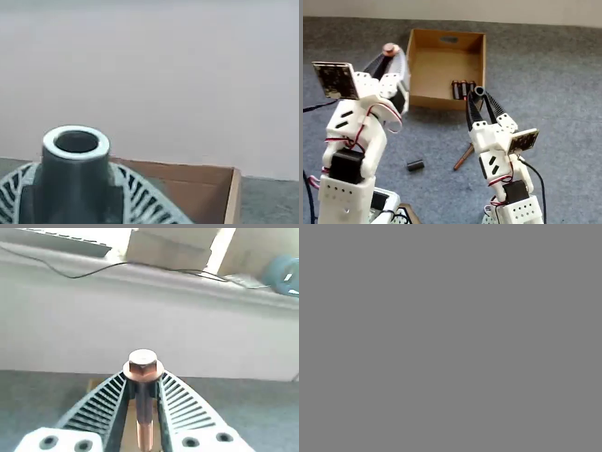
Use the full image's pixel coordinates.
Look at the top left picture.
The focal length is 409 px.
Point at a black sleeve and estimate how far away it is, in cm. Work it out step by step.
Pixel: (73, 188)
Edges: (33, 185), (109, 201)
Span in the image = sqrt((109 - 33)**2 + (201 - 185)**2) = 78 px
Physical span ~ 2.2 cm
Distance from the camera = focal length * physical span / span in the image = 409 * 2.2 / 78 = 11.5 cm
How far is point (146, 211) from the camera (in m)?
0.102
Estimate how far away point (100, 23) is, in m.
0.465
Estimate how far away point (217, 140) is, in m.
0.464
